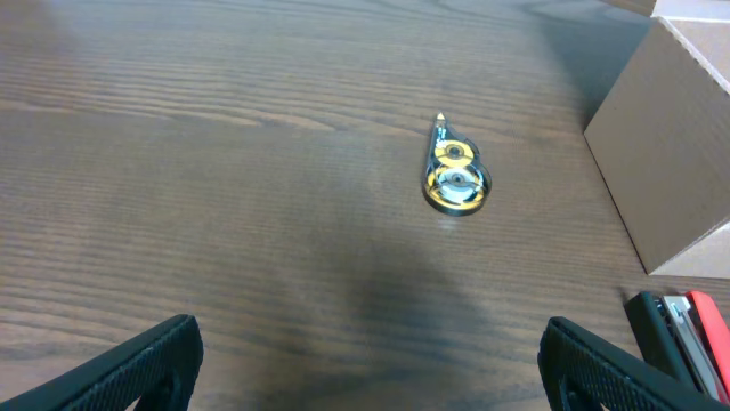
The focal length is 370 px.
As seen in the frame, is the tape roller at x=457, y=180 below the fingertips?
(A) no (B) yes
(A)
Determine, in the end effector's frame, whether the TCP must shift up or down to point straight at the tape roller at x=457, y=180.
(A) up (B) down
(B)
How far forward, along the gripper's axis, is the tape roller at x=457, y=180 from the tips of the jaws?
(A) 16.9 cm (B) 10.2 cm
(A)
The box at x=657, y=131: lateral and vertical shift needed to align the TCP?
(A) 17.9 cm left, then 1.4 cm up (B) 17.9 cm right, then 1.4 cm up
(B)
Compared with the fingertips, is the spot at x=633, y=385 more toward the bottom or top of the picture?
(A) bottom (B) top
(A)
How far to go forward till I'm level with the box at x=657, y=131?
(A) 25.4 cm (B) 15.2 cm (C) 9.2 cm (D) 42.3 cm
(B)
